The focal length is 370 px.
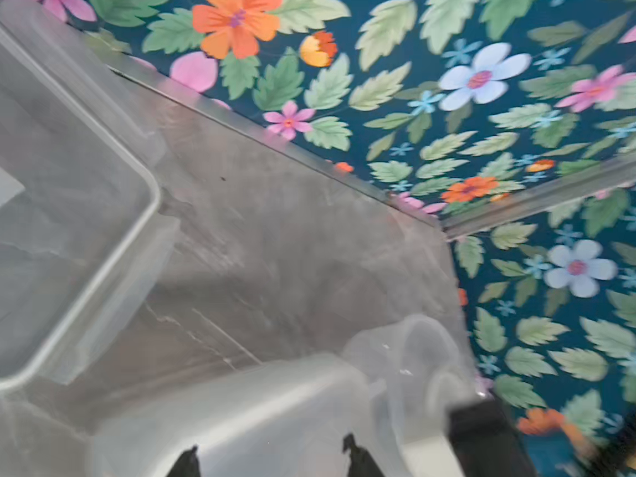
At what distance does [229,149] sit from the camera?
0.36 m

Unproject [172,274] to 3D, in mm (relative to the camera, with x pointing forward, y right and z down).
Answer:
(275, -114, 27)

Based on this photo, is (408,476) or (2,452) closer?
(2,452)

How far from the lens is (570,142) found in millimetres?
575

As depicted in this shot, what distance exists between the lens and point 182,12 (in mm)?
296

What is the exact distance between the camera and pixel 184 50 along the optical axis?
0.33 meters

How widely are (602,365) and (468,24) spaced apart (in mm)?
542

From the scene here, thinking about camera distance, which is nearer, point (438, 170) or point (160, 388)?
point (160, 388)

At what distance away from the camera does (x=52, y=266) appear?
21.4cm

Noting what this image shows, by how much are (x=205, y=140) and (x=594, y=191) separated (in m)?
0.64

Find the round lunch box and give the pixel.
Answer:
(422, 347)

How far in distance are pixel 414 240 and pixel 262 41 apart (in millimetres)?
387

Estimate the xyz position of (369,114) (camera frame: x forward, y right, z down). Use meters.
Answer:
(0.448, 0.056, -0.134)

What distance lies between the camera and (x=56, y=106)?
244 millimetres

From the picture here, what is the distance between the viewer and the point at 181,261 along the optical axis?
28.5cm

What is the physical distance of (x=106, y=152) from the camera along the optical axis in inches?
10.35

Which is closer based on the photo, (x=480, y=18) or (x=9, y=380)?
(x=9, y=380)

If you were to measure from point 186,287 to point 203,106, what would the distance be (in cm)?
17.8
